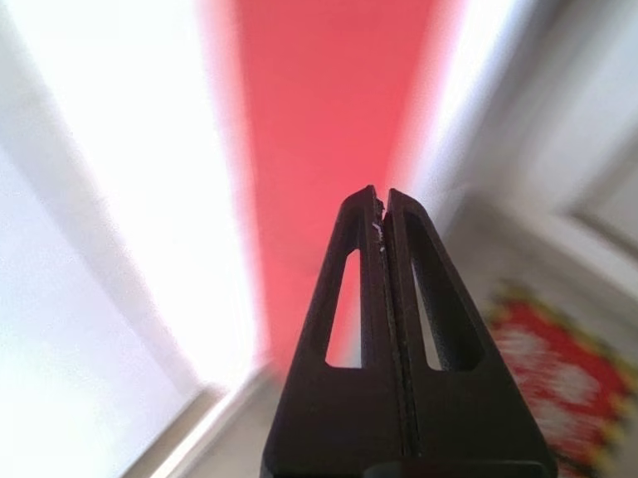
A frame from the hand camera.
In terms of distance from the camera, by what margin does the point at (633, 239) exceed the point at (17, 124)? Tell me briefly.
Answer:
0.887 meters.
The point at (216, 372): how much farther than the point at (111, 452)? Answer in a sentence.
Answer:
My estimate is 0.134 meters.
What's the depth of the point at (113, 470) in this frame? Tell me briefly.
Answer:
Roughly 0.778 meters.
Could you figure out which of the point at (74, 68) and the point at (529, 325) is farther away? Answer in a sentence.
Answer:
The farther one is the point at (529, 325).
